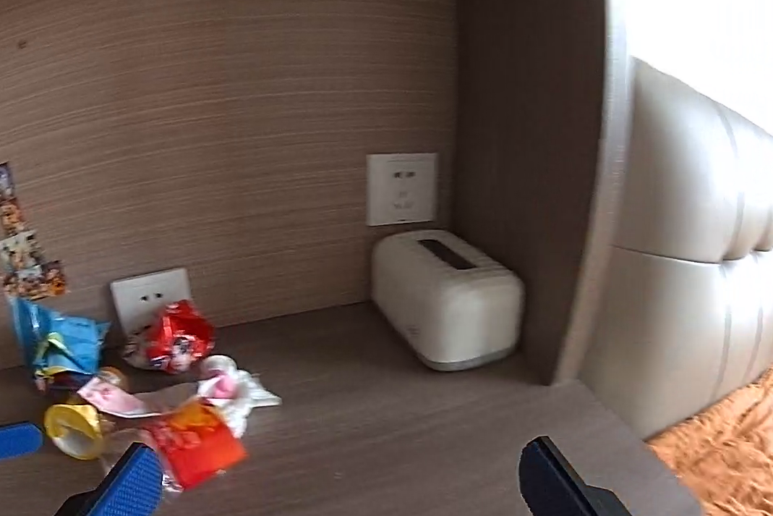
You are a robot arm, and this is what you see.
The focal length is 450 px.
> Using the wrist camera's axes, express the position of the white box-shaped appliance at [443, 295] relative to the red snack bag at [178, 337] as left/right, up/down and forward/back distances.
Right by 25.2 centimeters, up by 3.9 centimeters and back by 2.4 centimeters.
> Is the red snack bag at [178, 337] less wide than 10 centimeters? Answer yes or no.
Yes.
